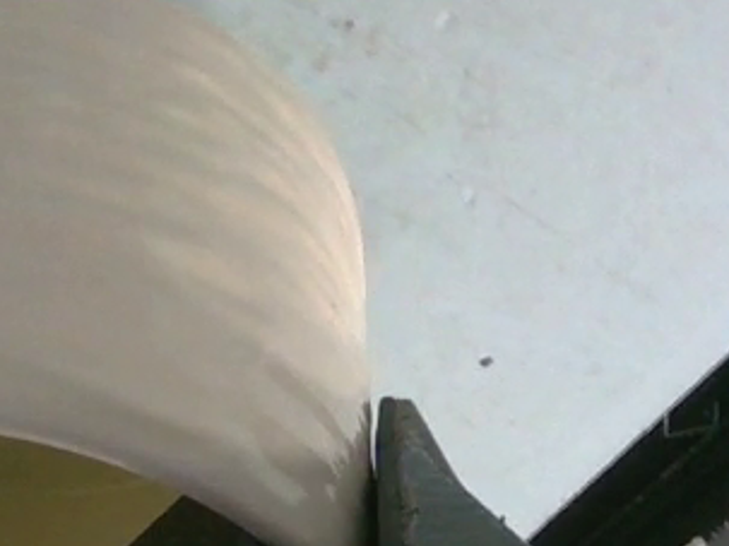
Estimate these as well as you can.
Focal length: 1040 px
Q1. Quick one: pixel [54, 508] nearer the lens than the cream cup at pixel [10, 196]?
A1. Nope

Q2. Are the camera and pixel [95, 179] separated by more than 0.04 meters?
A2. Yep

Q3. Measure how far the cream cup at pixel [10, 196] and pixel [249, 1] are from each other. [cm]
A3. About 8.1 centimeters apart.

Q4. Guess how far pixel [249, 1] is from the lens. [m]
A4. Maybe 0.170 meters.

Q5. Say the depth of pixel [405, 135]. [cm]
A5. About 18.4 centimeters from the camera.

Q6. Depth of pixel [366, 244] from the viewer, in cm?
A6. Estimated at 19.4 centimeters.

